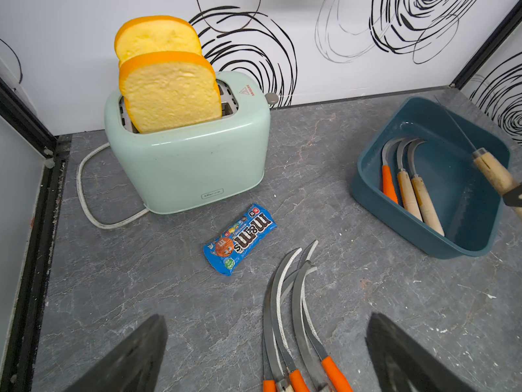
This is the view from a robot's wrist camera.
fingertip plane to the dark teal storage box at <410, 229> ... 25.5 centimeters
the wooden-handled sickle at <497, 176> fingertip range ... 39.4 centimeters
the dark teal storage box at <410, 229> horizontal side vs hand ... Right
